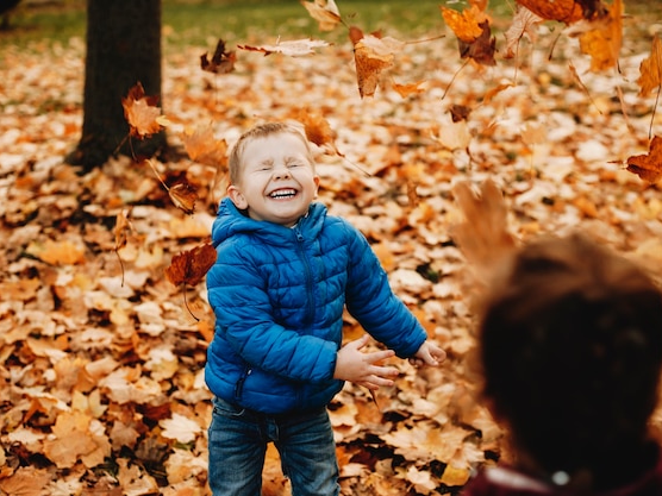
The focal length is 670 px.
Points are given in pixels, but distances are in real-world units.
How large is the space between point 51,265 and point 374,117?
3.06 m

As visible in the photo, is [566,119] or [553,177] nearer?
[553,177]

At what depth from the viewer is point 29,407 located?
95.7 inches

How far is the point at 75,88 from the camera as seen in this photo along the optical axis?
286 inches

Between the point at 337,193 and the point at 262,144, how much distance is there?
2219 mm

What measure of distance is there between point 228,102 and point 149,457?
4.14 m

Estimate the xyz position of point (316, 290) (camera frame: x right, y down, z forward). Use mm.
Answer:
(-38, 110, 1728)

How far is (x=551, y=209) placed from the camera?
3842mm

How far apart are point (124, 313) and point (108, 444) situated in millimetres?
766

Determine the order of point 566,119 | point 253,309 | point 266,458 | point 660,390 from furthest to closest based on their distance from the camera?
point 566,119 > point 266,458 > point 253,309 > point 660,390

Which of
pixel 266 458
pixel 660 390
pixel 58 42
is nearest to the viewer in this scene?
pixel 660 390

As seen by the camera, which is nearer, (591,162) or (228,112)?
(591,162)

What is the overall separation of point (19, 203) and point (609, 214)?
130 inches

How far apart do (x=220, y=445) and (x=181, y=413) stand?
2.21 ft

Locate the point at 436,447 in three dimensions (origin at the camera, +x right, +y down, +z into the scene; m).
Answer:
(0.36, 0.69, 2.32)

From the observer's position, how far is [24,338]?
9.10 ft

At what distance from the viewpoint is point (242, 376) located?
5.73 ft

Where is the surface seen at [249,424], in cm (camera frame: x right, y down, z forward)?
(-22, 47, 181)

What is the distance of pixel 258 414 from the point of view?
1.79 meters

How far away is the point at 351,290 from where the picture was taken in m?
1.89

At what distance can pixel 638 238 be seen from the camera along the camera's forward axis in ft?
10.7

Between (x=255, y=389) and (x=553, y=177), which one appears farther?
(x=553, y=177)

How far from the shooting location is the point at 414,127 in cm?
524
